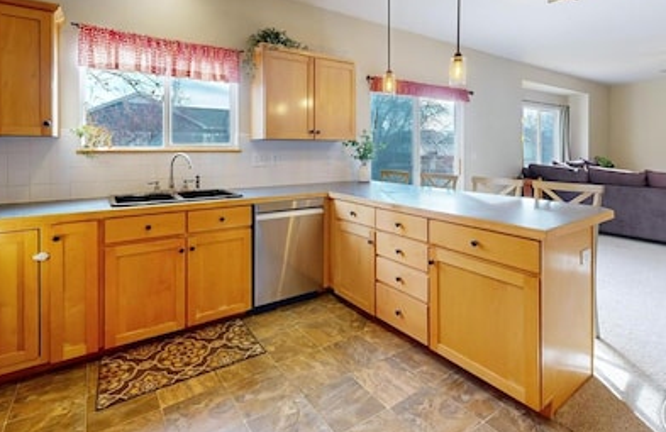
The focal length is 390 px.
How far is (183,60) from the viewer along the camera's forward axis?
292 cm

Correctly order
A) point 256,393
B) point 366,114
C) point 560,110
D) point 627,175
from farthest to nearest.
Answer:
1. point 560,110
2. point 627,175
3. point 366,114
4. point 256,393

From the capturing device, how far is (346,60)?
350 cm

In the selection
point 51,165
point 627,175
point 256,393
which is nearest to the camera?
point 256,393

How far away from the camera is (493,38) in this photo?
186 inches

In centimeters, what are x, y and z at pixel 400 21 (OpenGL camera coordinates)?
(72, 209, -408)

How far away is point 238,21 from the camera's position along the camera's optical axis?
10.4ft

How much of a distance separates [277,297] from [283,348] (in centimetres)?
52

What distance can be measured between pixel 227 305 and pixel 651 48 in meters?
6.33

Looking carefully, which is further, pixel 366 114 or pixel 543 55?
pixel 543 55

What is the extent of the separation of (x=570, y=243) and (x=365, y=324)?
4.54 feet

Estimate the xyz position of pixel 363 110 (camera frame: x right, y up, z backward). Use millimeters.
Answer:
(314, 1118, -4069)

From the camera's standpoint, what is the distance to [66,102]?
254cm

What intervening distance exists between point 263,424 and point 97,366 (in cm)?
109

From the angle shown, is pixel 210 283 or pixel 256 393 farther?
pixel 210 283

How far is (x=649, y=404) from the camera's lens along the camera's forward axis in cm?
189

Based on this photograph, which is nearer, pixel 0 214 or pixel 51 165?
pixel 0 214

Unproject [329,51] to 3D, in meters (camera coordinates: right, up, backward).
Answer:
(-0.04, 1.62, -3.76)

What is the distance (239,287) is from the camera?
8.82 ft

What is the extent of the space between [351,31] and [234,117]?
1.59 metres

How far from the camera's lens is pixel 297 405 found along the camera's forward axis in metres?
1.89

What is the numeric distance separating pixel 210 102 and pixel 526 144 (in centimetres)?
601

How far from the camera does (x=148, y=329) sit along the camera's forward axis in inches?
93.3
